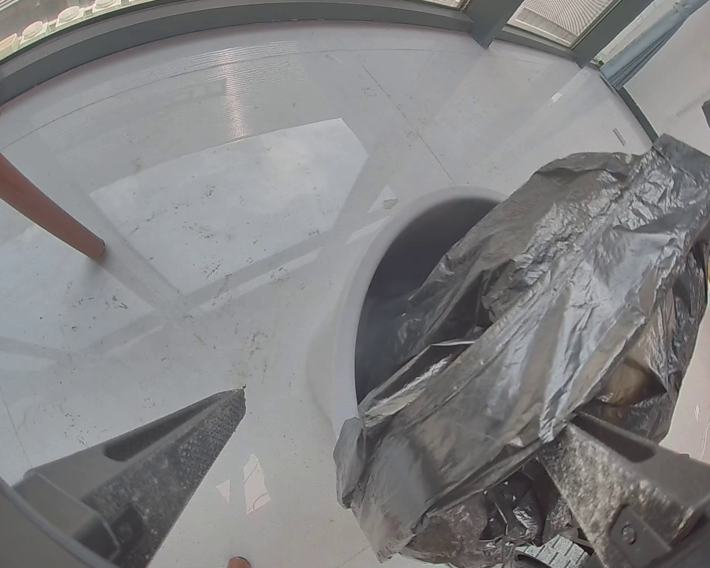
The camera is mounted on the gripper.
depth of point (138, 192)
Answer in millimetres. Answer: 329 millimetres, roughly.
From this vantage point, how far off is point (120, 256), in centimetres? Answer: About 31 centimetres from the camera.
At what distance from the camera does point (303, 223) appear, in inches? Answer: About 15 inches.
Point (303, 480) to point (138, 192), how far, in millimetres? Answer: Around 432 millimetres, point to point.
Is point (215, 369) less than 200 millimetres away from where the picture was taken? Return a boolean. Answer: False
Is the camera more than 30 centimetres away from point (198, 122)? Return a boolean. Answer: True
